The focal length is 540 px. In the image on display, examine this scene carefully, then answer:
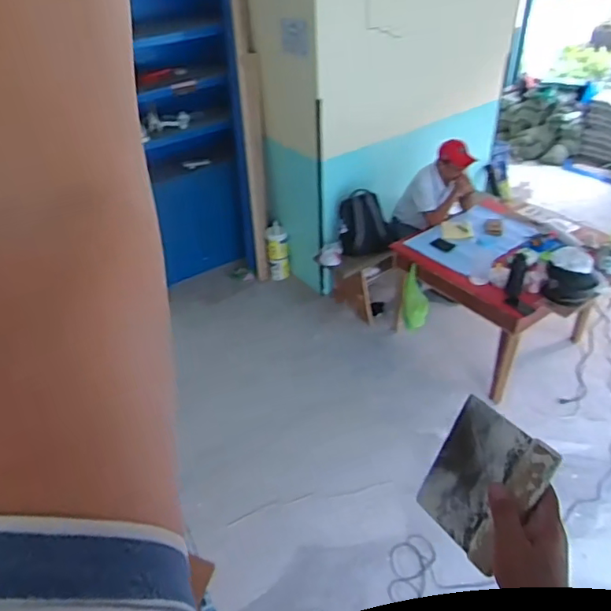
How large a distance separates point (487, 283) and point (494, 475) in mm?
2419

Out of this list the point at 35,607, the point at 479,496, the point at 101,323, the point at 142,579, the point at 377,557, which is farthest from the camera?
the point at 377,557

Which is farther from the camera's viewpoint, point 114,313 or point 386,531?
point 386,531

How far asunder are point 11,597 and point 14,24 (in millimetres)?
170

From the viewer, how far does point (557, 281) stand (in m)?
2.632

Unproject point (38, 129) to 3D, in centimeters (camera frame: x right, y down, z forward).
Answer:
(-8.8, -5.8, 17.9)

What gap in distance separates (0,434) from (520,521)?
0.486m

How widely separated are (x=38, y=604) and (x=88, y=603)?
0.014 m

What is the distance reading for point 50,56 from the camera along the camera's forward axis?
0.579 feet

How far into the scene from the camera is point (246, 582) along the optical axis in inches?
103.63

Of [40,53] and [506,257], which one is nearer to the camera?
[40,53]

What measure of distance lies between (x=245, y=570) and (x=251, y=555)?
0.073 metres

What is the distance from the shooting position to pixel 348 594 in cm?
246.7

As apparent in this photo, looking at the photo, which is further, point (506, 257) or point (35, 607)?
point (506, 257)

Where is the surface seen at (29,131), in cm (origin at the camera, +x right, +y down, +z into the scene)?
(-9.0, -5.7, 17.7)

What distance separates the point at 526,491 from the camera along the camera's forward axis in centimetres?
52.2

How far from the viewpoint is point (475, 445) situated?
0.577 m

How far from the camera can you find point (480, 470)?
569 millimetres

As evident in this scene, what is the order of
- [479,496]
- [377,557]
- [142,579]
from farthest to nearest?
[377,557], [479,496], [142,579]

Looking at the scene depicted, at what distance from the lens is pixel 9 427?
174 mm

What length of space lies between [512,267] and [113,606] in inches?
109.03

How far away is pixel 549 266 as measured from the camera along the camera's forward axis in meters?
2.687

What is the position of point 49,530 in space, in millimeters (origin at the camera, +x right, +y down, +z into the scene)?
(-76, 66, 160)
